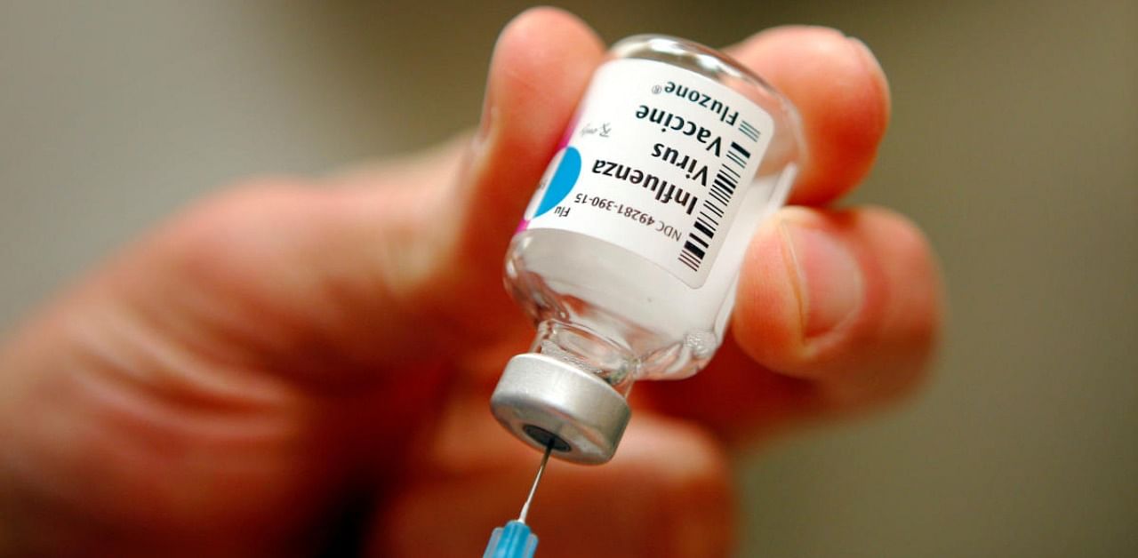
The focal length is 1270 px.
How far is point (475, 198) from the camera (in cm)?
14.6
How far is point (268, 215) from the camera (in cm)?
18.2
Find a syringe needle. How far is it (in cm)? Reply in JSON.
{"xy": [535, 483], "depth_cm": 12.8}
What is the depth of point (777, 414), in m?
0.179
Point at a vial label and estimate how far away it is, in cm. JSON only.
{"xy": [653, 166], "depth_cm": 12.1}
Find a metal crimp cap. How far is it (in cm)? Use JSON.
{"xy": [560, 408], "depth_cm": 11.9}
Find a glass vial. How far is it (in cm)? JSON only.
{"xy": [641, 236], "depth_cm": 11.9}
